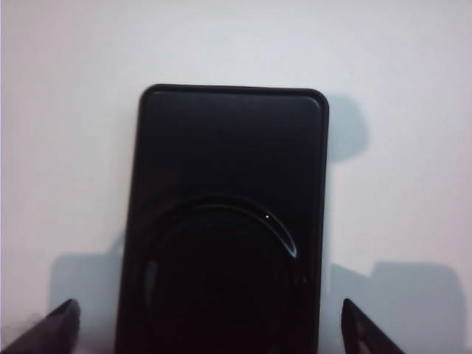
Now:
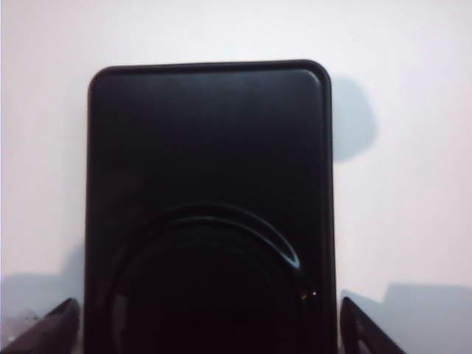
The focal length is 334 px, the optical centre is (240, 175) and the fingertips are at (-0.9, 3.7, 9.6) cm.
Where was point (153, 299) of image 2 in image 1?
[179, 271]
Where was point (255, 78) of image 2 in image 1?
[270, 101]
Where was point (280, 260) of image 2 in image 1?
[279, 243]
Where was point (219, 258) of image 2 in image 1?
[233, 241]
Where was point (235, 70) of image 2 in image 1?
[254, 93]
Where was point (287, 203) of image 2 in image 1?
[289, 198]
